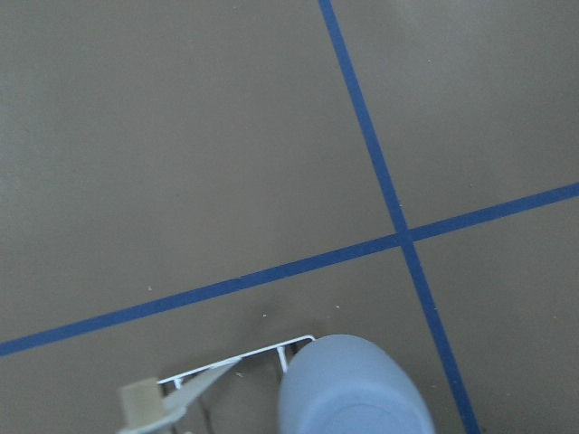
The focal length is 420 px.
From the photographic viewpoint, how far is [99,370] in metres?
0.33

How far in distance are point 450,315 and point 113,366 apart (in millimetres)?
263

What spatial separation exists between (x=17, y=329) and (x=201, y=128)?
22.2 cm

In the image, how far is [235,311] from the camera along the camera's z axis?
32.9 centimetres

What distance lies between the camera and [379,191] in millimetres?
339

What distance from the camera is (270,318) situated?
326mm

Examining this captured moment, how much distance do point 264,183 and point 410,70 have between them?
157mm

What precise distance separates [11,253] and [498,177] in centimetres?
40.5

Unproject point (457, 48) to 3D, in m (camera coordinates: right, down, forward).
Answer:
(0.143, -0.145, 0.357)

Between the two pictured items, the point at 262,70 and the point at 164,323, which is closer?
the point at 164,323

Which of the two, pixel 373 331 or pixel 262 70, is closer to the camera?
pixel 373 331

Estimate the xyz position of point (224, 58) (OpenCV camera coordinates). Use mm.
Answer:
(-57, -141, 370)

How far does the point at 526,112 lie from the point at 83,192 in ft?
1.23

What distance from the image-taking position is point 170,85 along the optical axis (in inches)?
14.51

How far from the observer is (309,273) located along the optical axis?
1.085 feet

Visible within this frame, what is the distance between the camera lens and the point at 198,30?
376 millimetres

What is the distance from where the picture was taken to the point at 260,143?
1.159ft

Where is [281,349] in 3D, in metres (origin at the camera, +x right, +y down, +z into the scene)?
(-0.006, 0.100, 0.320)

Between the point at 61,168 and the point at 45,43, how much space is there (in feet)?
0.41

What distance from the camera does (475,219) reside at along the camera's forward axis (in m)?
0.33

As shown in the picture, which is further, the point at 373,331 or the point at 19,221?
the point at 19,221
